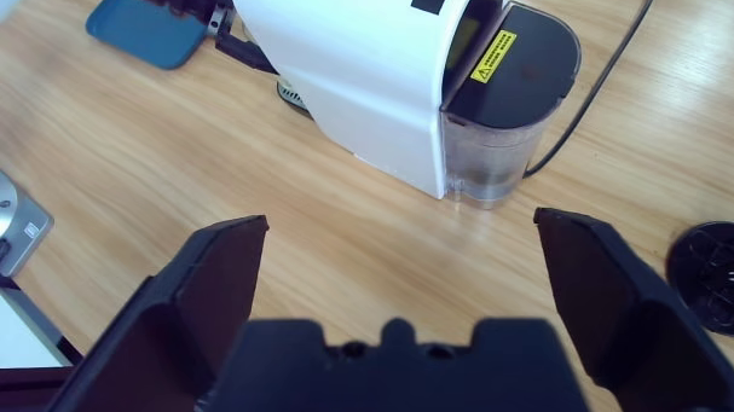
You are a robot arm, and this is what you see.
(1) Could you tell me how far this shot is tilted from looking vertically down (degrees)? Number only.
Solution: 25
